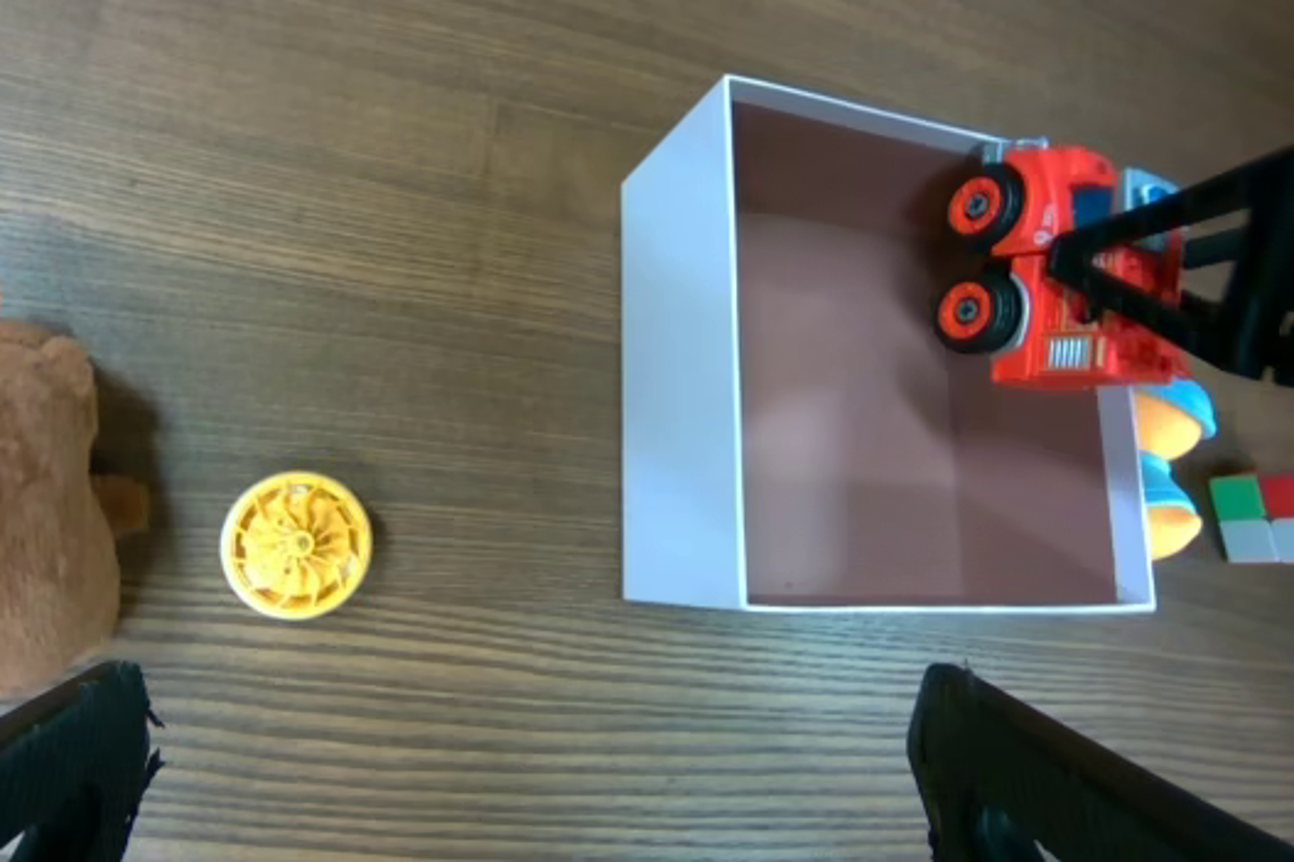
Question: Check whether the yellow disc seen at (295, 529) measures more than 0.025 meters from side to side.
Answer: yep

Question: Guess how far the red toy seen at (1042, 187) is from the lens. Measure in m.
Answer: 0.310 meters

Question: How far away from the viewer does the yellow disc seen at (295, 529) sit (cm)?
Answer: 27.5 centimeters

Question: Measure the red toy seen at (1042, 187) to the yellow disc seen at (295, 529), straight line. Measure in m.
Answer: 0.312 meters

